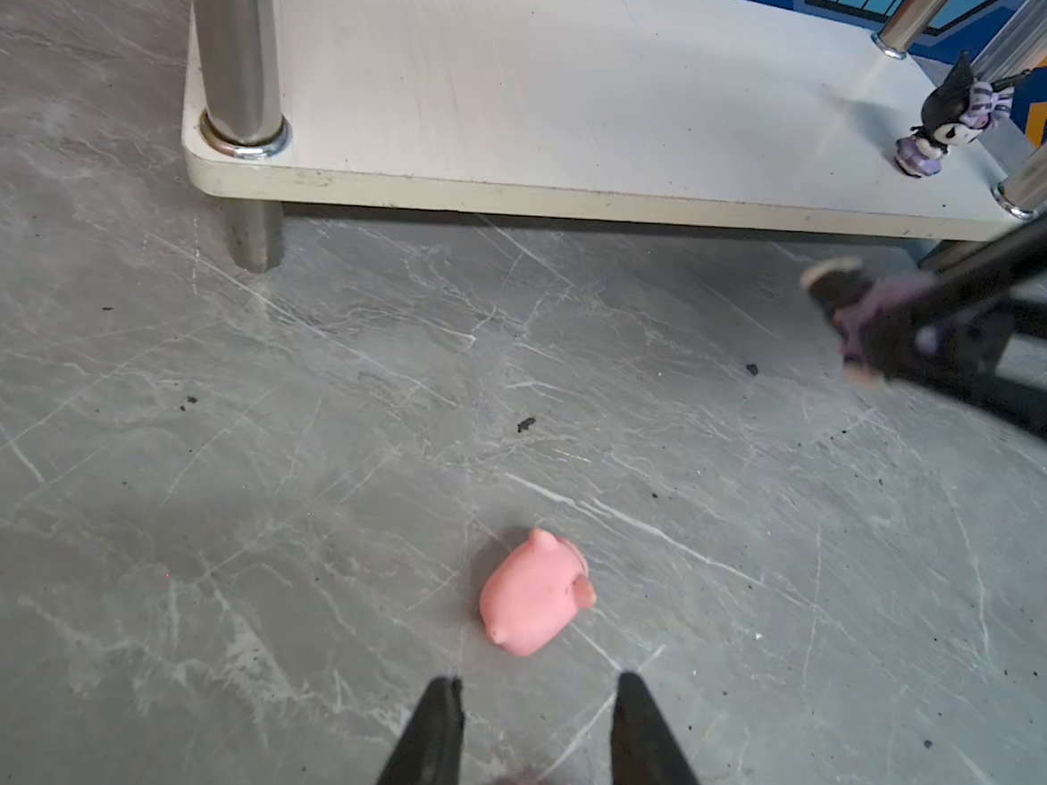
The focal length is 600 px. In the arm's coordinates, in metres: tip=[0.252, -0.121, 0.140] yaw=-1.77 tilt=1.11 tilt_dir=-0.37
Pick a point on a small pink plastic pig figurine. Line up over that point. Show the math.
Small pink plastic pig figurine: pixel (536, 589)
Going straight down, the gripper lands at: (403, 770)
Gap right in the image ≈ 0.036 m
Gap up in the image ≈ 0.049 m
Image right, in the arm's axes = (cos(yaw), sin(yaw)) = (cos(-1.77), sin(-1.77)) = (-0.198, -0.980)
Image up, in the arm's axes = (-sin(yaw), cos(yaw)) = (0.980, -0.198)
Move = gap right × image right + gap up × image up = 0.036 × (-0.198, -0.980) + 0.049 × (0.980, -0.198) = (0.041, -0.045) m
New position = tip + move = (0.252, -0.121) + (0.041, -0.045) = (0.293, -0.166) m
Distance to move = √(0.041² + (-0.045)²) = 0.061 m
Lined up before moving (within 0.02 m)? 0.061 ≥ 0.02, so no
